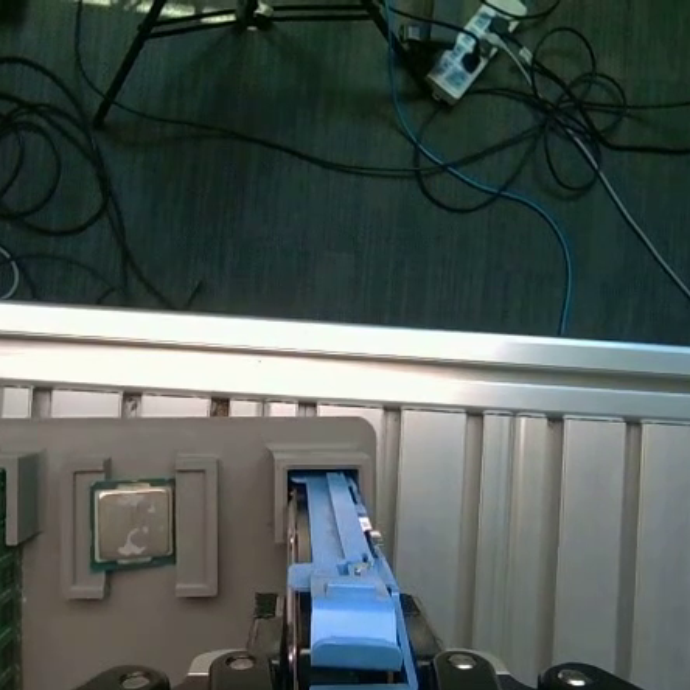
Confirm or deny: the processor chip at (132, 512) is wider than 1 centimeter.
yes
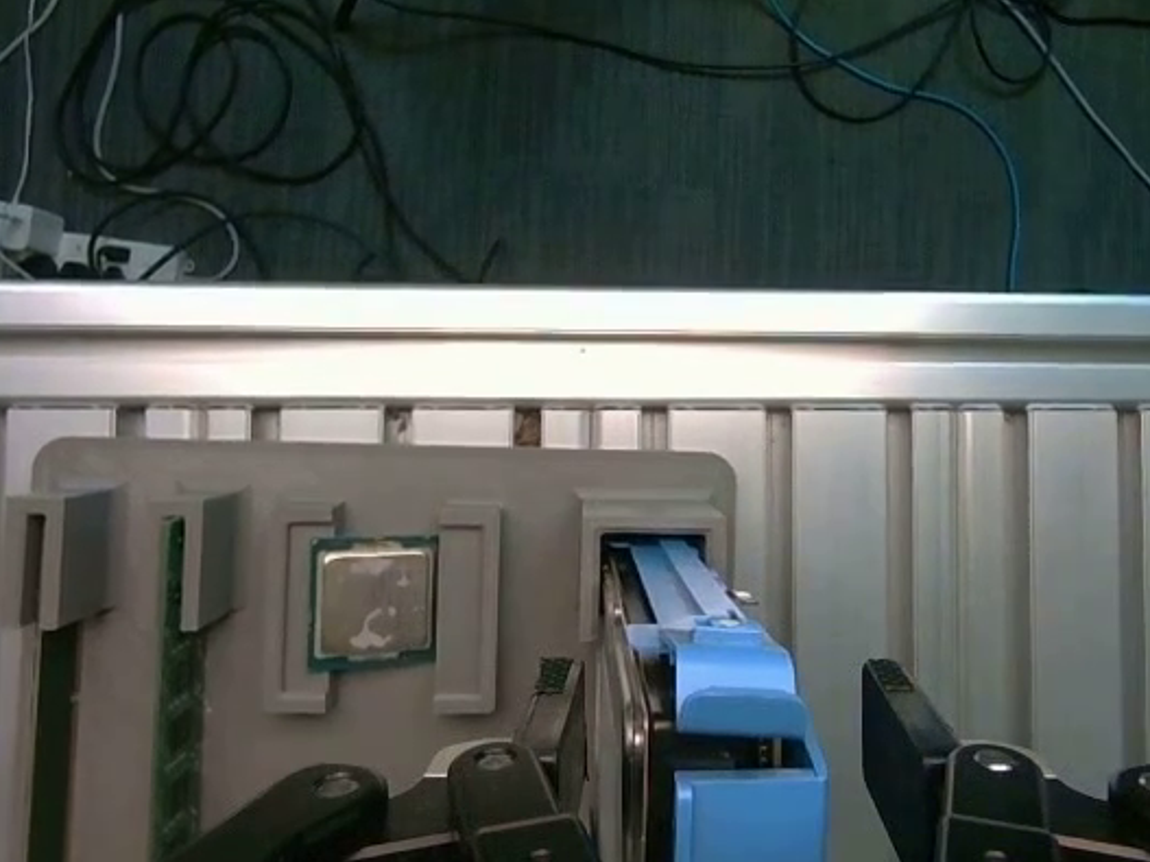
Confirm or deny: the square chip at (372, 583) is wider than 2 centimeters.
yes
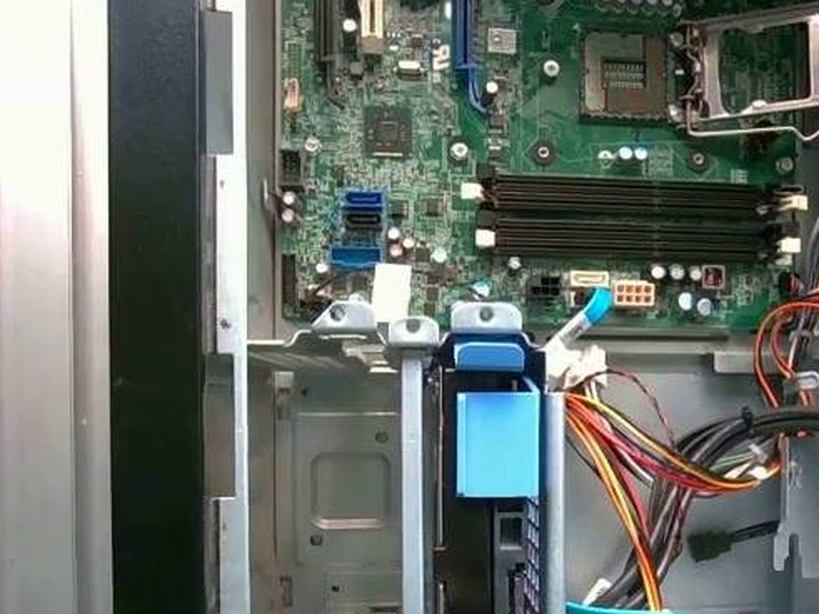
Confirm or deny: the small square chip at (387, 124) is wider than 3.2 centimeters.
no
